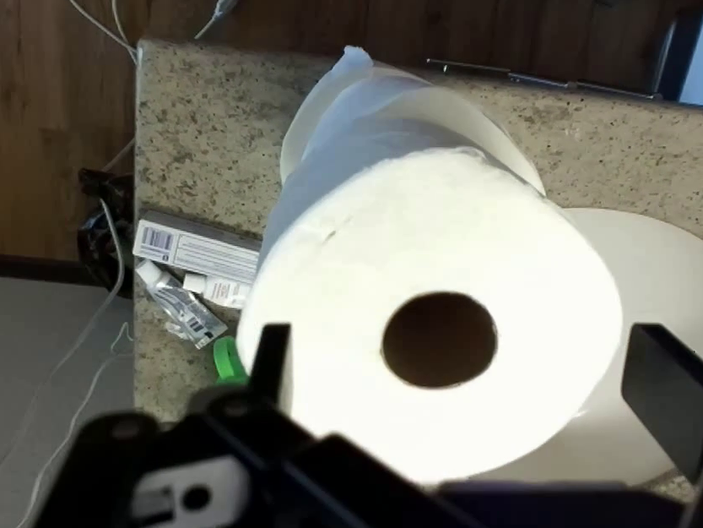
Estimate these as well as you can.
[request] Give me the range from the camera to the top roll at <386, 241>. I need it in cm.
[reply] 21.1
